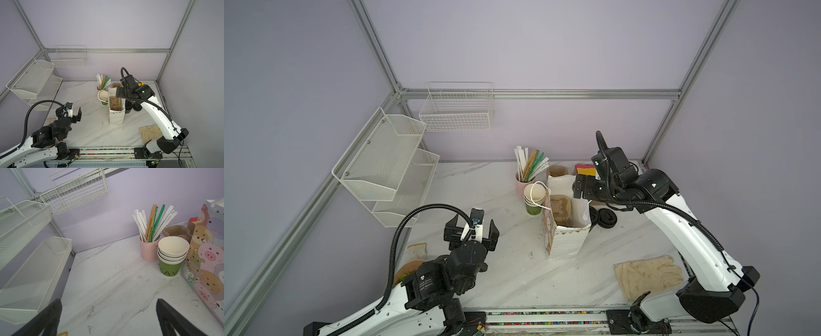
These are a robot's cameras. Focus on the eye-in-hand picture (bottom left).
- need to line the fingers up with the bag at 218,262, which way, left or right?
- Hmm, right.
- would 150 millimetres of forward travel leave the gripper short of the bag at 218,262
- No
